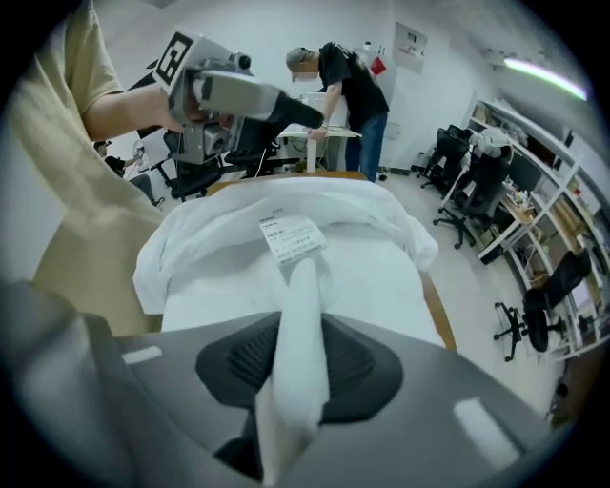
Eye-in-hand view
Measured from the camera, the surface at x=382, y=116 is 0.732m away.
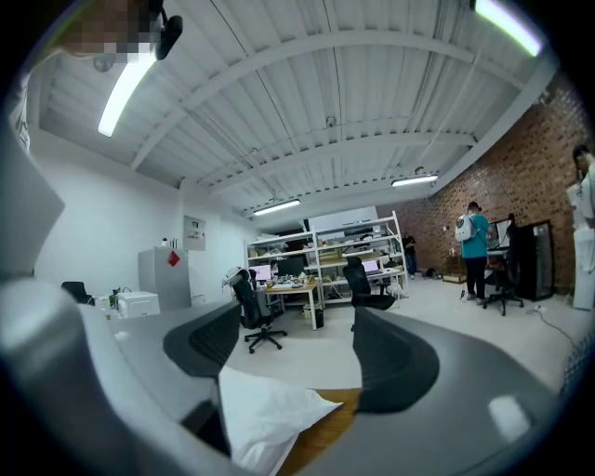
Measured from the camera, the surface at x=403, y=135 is 1.855m away.
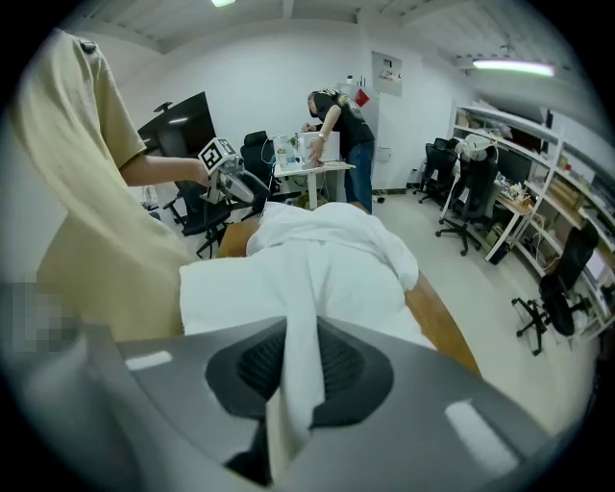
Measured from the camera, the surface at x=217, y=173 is 0.275m away.
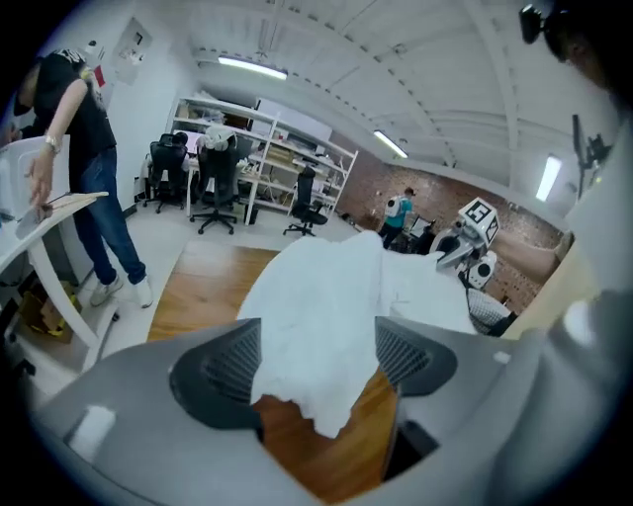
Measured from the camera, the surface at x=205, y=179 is 1.124m away.
